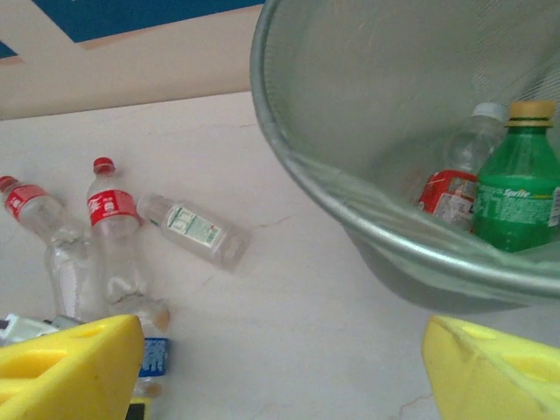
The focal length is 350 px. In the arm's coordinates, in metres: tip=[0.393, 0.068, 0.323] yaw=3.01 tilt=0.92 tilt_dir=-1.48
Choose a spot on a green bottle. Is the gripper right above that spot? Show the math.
Green bottle: pixel (521, 192)
Going straight down, the gripper lands at: (362, 356)
Offset right in the image ≈ 0.137 m
Offset up in the image ≈ 0.112 m
Image right, in the arm's axes = (cos(yaw), sin(yaw)) = (cos(3.01), sin(3.01)) = (-0.991, 0.131)
Image up, in the arm's axes = (-sin(yaw), cos(yaw)) = (-0.131, -0.991)
Move = offset right × image right + offset up × image up = 0.137 × (-0.991, 0.131) + 0.112 × (-0.131, -0.991) = (-0.150, -0.093) m
Target = tip + move = (0.393, 0.068) + (-0.150, -0.093) = (0.243, -0.025) m
Distance to move = √((-0.150)² + (-0.093)²) = 0.176 m
Lined up (within 0.02 m)? 0.176 ≥ 0.02, so no
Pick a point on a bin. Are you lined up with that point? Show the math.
Bin: pixel (367, 210)
Going straight down, the gripper lands at: (362, 356)
Offset right in the image ≈ 0.025 m
Offset up in the image ≈ 0.046 m
Image right, in the arm's axes = (cos(yaw), sin(yaw)) = (cos(3.01), sin(3.01)) = (-0.991, 0.131)
Image up, in the arm's axes = (-sin(yaw), cos(yaw)) = (-0.131, -0.991)
Move = offset right × image right + offset up × image up = 0.025 × (-0.991, 0.131) + 0.046 × (-0.131, -0.991) = (-0.031, -0.042) m
Target = tip + move = (0.393, 0.068) + (-0.031, -0.042) = (0.362, 0.026) m
Distance to move = √((-0.031)² + (-0.042)²) = 0.052 m
Lined up (within 0.02 m)? 0.052 ≥ 0.02, so no
